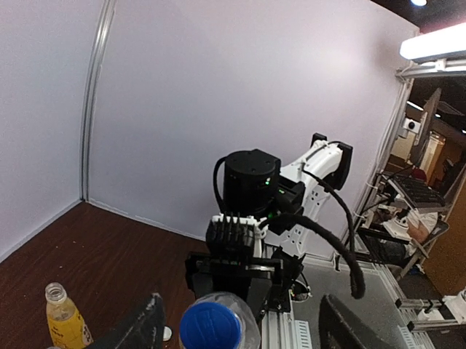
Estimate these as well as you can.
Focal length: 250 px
Would the horizontal pixel coordinate of the centre be larger than that of the yellow bottle at (70, 334)?
yes

A list of the two items meant to run from right to left was accidentally written left to right. Which item heads that mistaken list, the blue cap at (211, 326) or the yellow bottle at (70, 334)?
the yellow bottle

